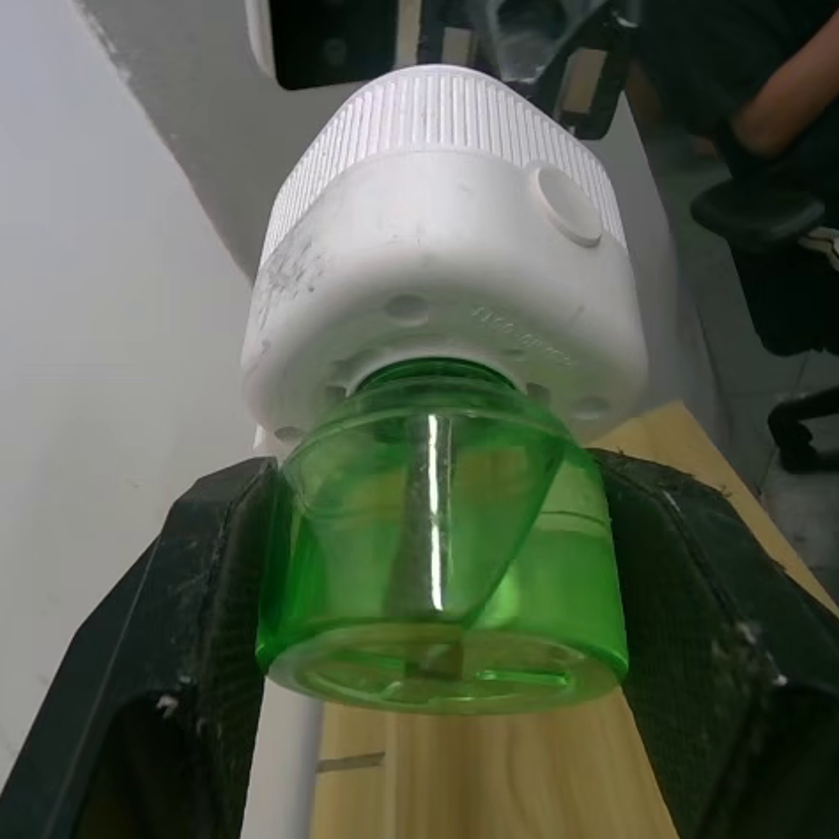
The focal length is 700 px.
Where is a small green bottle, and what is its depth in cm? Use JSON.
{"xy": [439, 563], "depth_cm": 6.9}
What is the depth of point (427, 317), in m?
0.083
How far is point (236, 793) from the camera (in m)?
0.069
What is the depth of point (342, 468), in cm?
7.9
